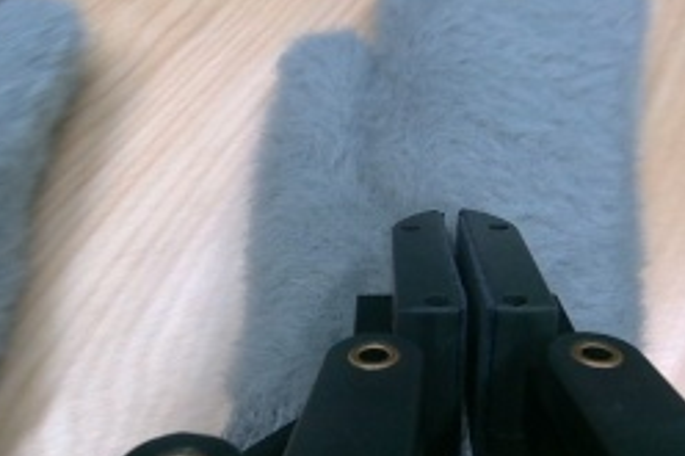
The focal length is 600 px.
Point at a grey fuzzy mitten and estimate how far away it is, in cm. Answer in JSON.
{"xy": [468, 114], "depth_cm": 16.0}
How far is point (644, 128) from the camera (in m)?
0.188
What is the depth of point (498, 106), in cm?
16.1
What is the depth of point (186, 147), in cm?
17.2
